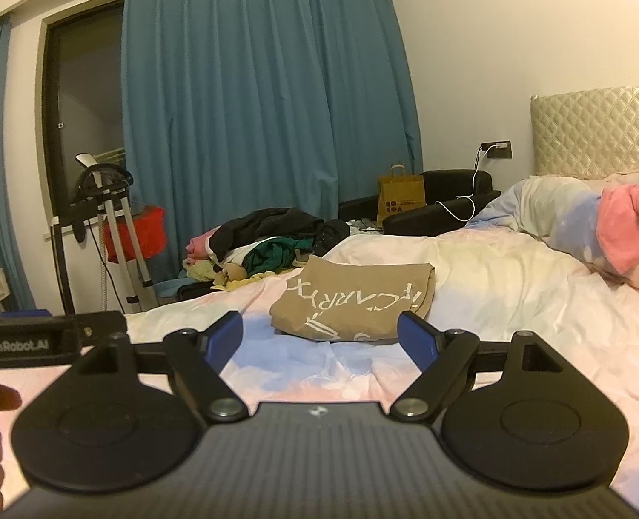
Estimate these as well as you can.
Depth to point (146, 288), please. Round it. Don't use digits.
=> One hundred twenty-three centimetres
Depth to point (412, 171), please. Round it. Don't use digits.
=> Two hundred centimetres
Depth to point (194, 11), please. Round it. Don't use digits.
=> One hundred twenty-nine centimetres
Depth to point (222, 136), please. Round it. Don't use digits.
=> One hundred fifty-four centimetres
Depth to point (226, 181), please. Round it. Don't use digits.
=> One hundred sixty centimetres
Depth to point (260, 97), please. Round it. Don't use digits.
=> One hundred fifty-six centimetres
Check whether the distance from the camera to point (404, 361) is below 50 centimetres.
=> Yes
